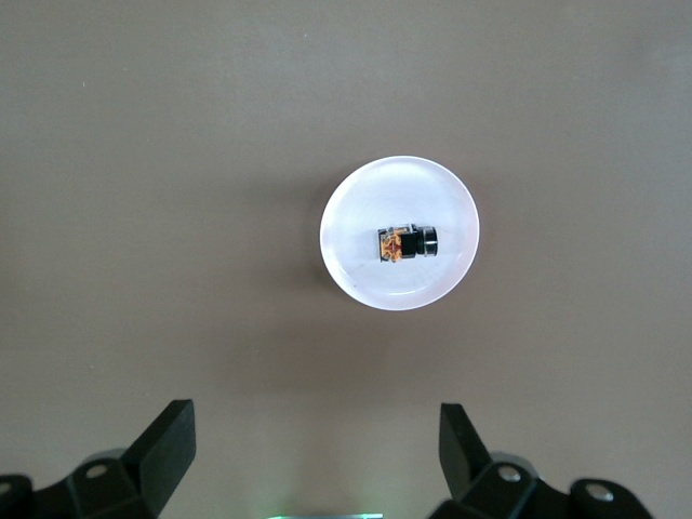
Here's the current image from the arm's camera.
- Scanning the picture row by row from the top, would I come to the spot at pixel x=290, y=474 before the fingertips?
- no
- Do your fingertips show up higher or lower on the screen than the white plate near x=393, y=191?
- lower
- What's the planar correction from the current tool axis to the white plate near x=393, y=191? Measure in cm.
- right: 6.5 centimetres, then up: 10.2 centimetres
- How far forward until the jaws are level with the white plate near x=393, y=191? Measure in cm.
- 33.3 centimetres
